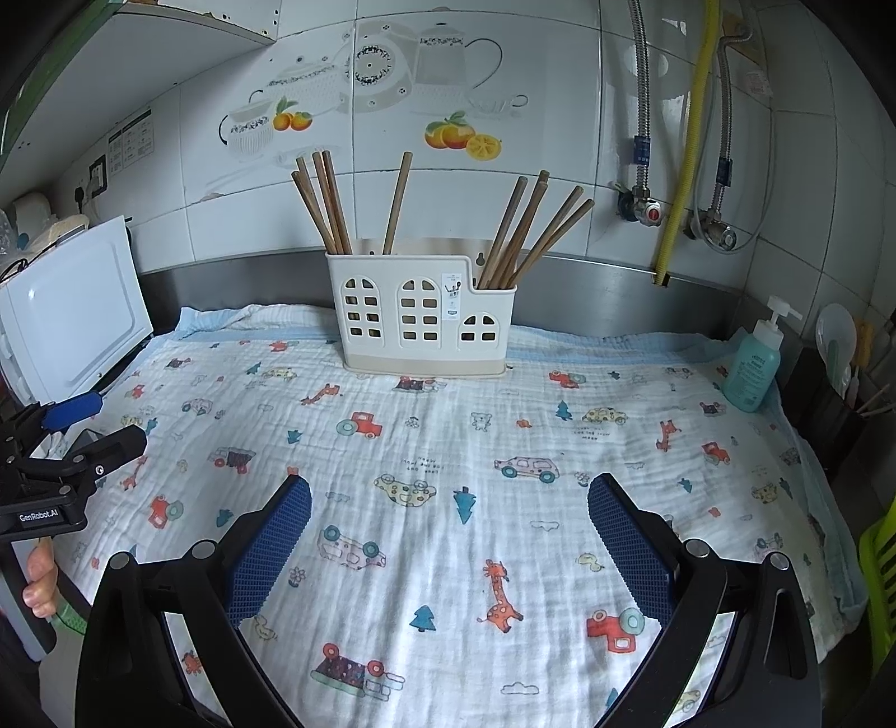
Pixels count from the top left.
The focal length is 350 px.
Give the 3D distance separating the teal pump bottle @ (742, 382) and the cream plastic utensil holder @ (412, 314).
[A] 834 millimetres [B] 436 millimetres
B
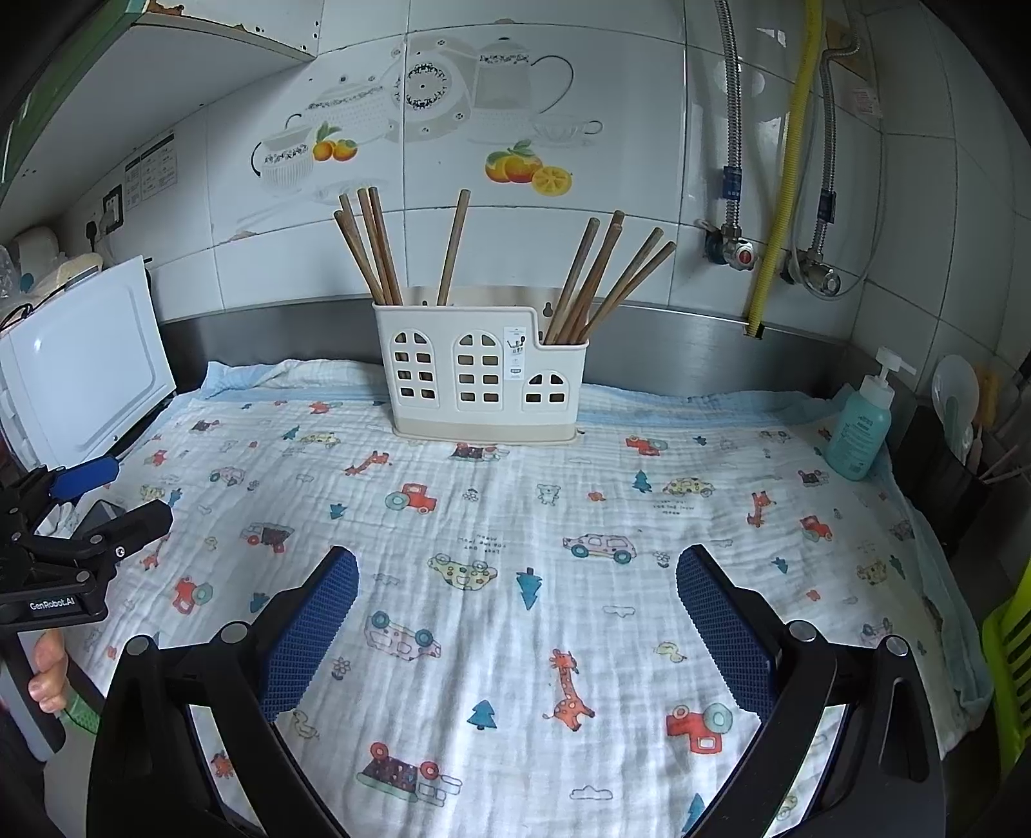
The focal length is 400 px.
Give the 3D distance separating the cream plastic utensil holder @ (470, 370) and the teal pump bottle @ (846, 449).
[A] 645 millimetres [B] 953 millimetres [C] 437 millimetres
C
